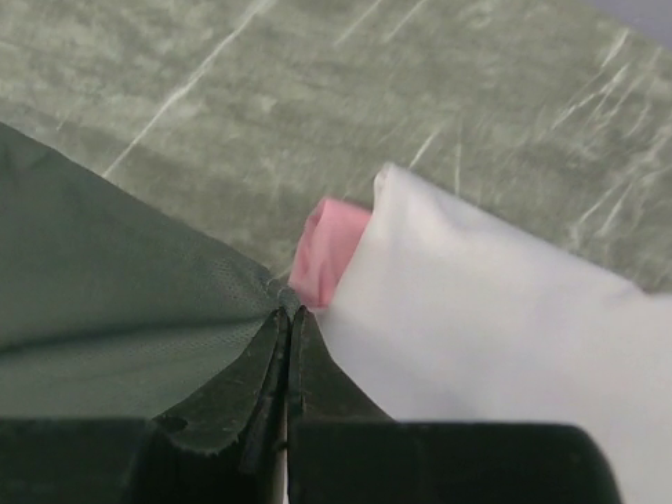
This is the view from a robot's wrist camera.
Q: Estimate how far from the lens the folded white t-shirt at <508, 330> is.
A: approximately 25.5 centimetres
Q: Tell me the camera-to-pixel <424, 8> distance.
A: approximately 29.1 centimetres
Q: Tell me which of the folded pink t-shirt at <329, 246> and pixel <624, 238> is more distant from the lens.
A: pixel <624, 238>
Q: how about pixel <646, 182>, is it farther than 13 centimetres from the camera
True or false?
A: true
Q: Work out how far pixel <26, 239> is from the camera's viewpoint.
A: approximately 25.0 centimetres
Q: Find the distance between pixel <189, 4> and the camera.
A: approximately 27.0 centimetres
